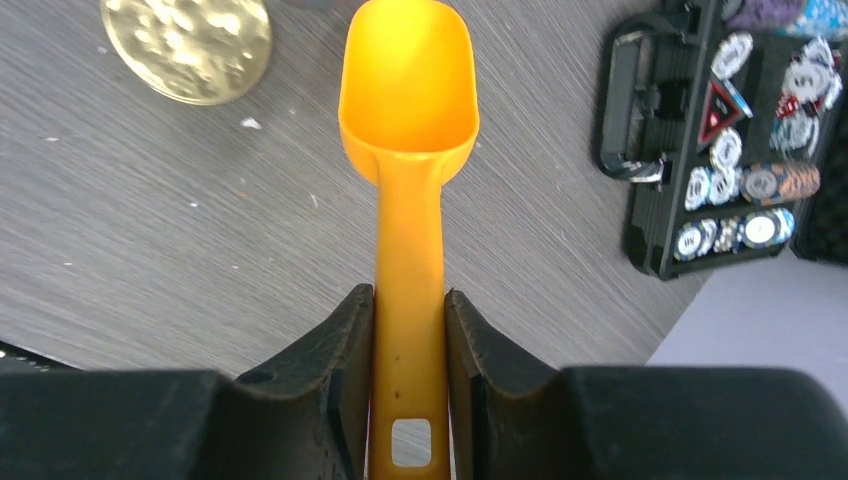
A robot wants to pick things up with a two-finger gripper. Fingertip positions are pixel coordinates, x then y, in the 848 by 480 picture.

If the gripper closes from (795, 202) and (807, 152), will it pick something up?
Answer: Yes

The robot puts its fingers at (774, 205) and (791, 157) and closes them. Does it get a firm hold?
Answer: Yes

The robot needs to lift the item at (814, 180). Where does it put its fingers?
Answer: [[778, 208], [793, 153]]

